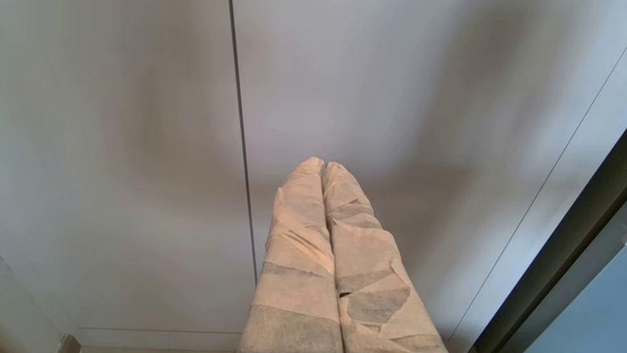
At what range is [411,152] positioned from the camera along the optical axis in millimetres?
600

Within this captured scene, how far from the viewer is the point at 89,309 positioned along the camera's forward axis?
849 mm

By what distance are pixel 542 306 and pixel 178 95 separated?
770 millimetres

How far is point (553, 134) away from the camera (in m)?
0.593

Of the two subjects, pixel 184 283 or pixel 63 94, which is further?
pixel 184 283

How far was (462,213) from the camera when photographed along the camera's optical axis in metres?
0.694

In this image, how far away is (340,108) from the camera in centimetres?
54.4

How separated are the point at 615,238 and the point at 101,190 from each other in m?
0.778

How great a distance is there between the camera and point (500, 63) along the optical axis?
515mm

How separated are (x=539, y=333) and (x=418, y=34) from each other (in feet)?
2.212

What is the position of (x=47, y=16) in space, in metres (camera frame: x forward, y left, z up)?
(0.434, 0.287, 0.172)

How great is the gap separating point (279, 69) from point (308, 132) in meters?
0.101

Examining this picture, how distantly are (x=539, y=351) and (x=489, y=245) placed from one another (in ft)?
1.050

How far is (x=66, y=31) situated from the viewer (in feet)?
1.466

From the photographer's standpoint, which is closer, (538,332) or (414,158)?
(414,158)

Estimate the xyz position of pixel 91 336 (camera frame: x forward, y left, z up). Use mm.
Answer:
(934, 530, -382)

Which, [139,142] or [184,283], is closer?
[139,142]

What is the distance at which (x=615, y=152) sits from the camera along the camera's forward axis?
0.643 m

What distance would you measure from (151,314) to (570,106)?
0.852m

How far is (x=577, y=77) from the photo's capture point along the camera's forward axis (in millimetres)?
535

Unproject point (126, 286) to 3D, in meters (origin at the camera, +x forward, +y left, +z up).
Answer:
(0.795, 0.374, -0.220)
